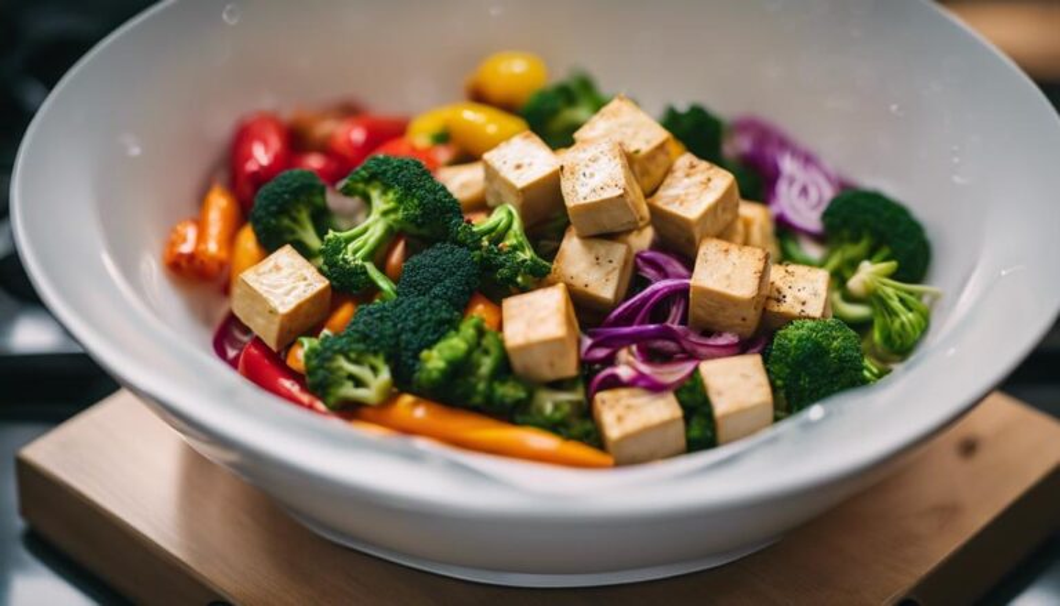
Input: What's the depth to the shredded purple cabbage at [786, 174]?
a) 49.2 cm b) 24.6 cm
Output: a
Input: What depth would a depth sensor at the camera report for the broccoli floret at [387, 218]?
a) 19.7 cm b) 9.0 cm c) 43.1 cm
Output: c
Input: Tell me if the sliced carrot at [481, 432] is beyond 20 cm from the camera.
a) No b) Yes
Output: b
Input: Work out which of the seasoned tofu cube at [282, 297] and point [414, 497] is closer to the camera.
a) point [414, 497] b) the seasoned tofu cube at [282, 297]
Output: a
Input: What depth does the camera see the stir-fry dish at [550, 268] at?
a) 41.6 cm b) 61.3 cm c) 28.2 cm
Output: a
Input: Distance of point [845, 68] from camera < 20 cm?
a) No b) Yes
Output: a
